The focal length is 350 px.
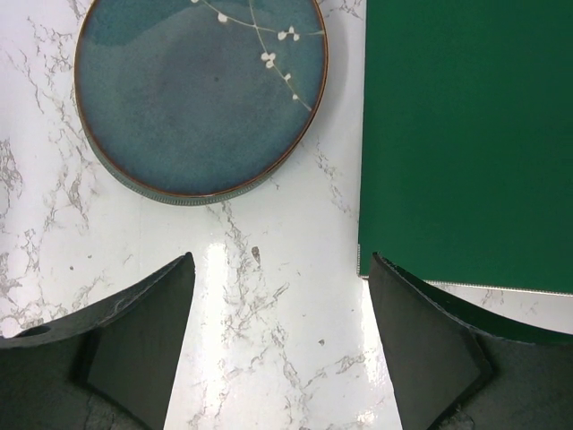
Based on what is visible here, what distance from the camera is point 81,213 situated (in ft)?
1.103

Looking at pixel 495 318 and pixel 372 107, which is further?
pixel 372 107

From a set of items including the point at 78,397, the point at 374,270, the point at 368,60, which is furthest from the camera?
the point at 368,60

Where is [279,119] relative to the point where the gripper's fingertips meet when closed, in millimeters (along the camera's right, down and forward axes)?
(-2, -98, 132)

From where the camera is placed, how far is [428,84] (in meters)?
0.275

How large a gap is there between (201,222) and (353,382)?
0.193 meters

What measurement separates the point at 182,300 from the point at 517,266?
0.239 meters

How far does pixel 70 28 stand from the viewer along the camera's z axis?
0.339m

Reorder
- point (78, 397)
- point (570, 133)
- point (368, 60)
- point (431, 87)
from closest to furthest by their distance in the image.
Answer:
1. point (78, 397)
2. point (570, 133)
3. point (431, 87)
4. point (368, 60)

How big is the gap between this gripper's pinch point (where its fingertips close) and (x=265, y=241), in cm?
16.2

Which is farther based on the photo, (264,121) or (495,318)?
(264,121)

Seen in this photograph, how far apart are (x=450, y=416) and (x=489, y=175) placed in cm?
22.6

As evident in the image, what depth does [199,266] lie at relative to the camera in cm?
31.9

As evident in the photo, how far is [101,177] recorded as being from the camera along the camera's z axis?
33.3cm

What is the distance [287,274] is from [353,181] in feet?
0.323

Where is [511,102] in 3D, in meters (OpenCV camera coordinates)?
(0.165, -0.082, 0.252)

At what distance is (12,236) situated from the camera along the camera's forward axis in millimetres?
347

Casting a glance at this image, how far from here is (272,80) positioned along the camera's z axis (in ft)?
0.942

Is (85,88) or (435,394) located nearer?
(435,394)

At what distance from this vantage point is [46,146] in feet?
1.122

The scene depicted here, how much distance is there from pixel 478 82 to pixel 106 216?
1.114 ft

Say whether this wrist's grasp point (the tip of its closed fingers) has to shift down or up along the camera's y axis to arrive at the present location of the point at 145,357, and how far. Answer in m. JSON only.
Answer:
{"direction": "down", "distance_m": 0.019}

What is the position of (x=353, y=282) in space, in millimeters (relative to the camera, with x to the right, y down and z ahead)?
(58, 57, 299)

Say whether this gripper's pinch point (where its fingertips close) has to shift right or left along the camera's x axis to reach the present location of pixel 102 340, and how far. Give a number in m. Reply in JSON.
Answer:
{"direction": "left", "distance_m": 0.037}

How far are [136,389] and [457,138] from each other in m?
0.266

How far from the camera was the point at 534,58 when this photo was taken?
0.246 metres

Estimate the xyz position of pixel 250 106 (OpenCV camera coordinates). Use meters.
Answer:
(-0.029, -0.091, 0.292)
